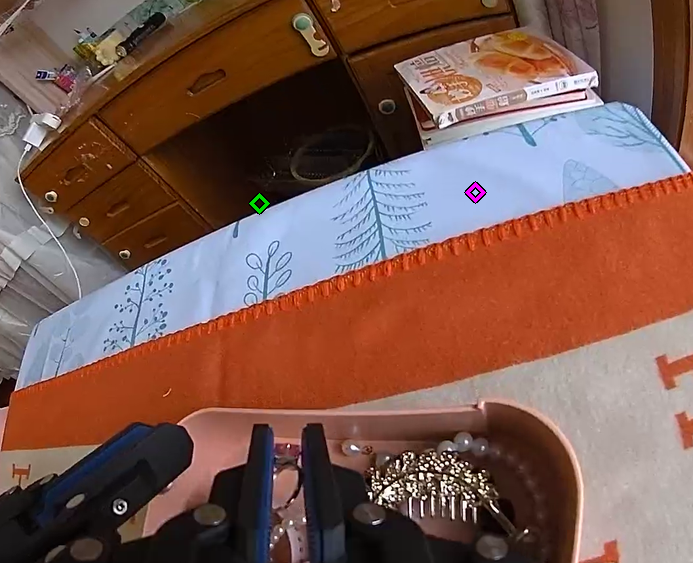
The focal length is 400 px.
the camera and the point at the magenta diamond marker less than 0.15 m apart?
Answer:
no
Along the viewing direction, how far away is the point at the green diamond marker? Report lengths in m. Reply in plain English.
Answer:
It's roughly 1.138 m from the lens.
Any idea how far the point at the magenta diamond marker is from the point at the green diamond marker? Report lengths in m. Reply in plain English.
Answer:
My estimate is 0.981 m.
